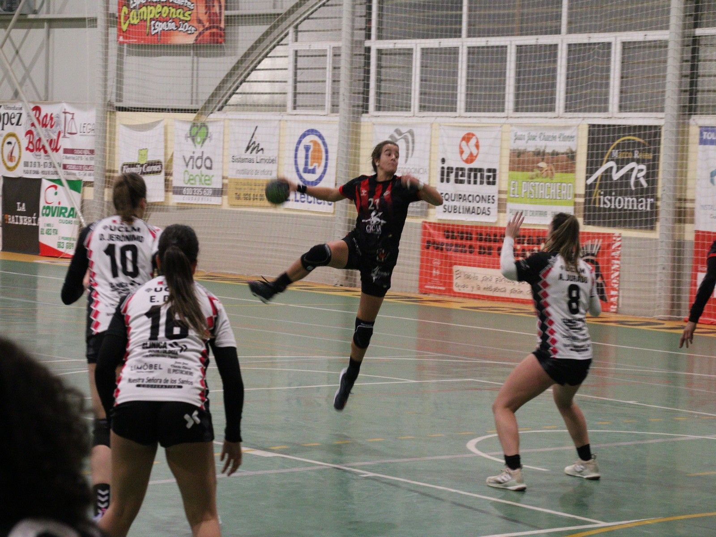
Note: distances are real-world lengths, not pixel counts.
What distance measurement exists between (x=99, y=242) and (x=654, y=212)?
1523 centimetres

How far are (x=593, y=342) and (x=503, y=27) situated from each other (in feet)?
27.5

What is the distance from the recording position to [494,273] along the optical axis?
21.4 m

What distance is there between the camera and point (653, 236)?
1958 cm

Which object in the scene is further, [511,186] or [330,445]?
[511,186]

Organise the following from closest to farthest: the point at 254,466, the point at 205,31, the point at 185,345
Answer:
the point at 185,345 → the point at 254,466 → the point at 205,31

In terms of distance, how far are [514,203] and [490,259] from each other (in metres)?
1.25

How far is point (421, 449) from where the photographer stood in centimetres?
829

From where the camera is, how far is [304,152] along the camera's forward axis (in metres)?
24.0

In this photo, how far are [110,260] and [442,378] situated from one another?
647 centimetres

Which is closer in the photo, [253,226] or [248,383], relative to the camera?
[248,383]

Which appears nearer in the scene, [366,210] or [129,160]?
[366,210]

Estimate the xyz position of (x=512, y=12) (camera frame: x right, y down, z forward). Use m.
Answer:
(3.18, -5.29, 21.52)

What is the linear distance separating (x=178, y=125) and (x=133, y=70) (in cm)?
241

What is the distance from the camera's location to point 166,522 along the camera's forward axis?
19.9 feet

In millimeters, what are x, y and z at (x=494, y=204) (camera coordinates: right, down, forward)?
(2825, -1318, 21531)

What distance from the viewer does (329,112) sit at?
23781 millimetres

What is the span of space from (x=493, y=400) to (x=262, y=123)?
15122mm

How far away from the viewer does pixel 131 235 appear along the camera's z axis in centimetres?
611

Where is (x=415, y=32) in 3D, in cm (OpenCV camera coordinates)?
(126, -514, 2267)

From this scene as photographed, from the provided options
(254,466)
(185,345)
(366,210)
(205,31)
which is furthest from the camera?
(205,31)

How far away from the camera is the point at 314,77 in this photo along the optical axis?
952 inches

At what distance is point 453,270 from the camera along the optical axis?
22016 millimetres
